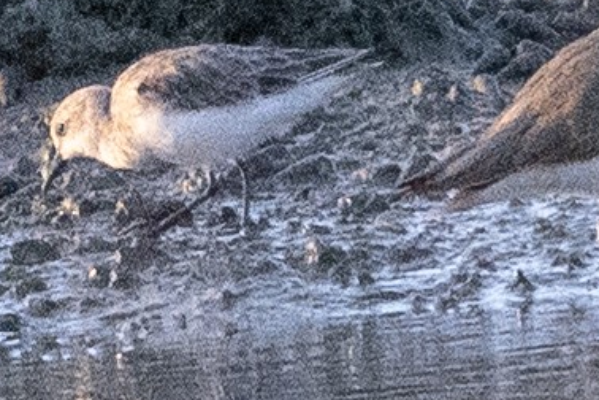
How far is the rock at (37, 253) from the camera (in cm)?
1067.2
